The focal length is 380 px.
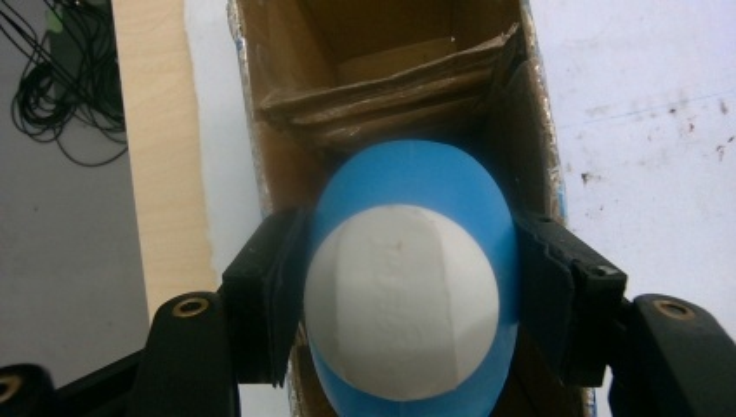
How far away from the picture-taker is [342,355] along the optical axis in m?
0.070

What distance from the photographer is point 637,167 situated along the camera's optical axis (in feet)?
0.882

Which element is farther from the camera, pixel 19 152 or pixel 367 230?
pixel 19 152

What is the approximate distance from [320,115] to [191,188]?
0.218 metres

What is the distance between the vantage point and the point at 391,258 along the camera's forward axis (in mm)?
70

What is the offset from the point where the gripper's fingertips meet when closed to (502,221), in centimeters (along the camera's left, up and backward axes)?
(-2.1, 0.4, 2.5)

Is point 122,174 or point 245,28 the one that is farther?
point 122,174

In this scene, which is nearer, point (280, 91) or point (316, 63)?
point (280, 91)

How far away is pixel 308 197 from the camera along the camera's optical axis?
0.577 feet

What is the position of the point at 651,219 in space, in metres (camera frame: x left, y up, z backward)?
(-0.203, -0.008, -0.265)

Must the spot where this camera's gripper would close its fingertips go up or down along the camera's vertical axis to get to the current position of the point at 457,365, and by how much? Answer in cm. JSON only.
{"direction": "down", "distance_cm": 2.2}

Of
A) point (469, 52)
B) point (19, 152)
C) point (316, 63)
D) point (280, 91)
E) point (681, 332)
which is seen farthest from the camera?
point (19, 152)

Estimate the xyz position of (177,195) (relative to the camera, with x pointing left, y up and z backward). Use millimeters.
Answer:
(172, 11, -341)

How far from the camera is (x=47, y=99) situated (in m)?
1.063

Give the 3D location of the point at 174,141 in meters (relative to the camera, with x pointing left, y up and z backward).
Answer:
(0.177, 0.061, -0.344)

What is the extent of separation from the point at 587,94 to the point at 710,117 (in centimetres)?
8.2

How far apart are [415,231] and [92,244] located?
123.7 centimetres

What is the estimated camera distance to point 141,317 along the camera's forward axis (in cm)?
100.0

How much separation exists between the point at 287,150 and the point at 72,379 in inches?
50.26

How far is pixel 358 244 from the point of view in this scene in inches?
2.84

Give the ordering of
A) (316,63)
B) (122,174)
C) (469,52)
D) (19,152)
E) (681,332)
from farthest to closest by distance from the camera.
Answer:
(19,152) → (122,174) → (316,63) → (469,52) → (681,332)

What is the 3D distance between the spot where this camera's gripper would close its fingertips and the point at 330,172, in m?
0.108

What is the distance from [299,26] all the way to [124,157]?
1029 millimetres

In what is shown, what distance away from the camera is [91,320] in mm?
1028

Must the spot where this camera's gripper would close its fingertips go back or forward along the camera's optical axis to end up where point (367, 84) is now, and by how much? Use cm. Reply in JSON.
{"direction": "forward", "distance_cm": 2.6}

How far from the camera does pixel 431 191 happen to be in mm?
82

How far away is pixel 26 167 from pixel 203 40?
44.83 inches
